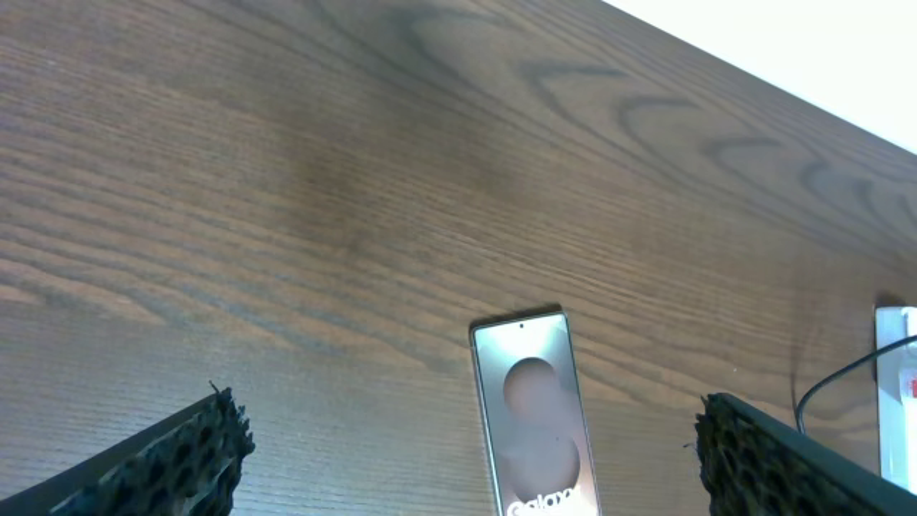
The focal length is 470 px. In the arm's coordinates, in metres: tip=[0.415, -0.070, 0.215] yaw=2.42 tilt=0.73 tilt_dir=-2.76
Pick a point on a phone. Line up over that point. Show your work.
Phone: at (536, 432)
Spot straight below the gripper: (331, 369)
Error right in the image ≈ 0.147 m
Error up in the image ≈ -0.046 m
Image right, in the arm's axes = (cos(yaw), sin(yaw)) = (cos(2.42), sin(2.42)) = (-0.751, 0.661)
Image up, in the arm's axes = (-sin(yaw), cos(yaw)) = (-0.661, -0.751)
Move = error right · image right + error up · image up = 0.147 · (-0.751, 0.661) + (-0.046) · (-0.661, -0.751) = (-0.080, 0.132) m
Goal = tip + move = (0.415, -0.070) + (-0.080, 0.132) = (0.335, 0.062) m
Distance to move = √((-0.080)² + 0.132²) = 0.154 m
Lined up before the move (within 0.02 m)? 0.154 ≥ 0.02, so no
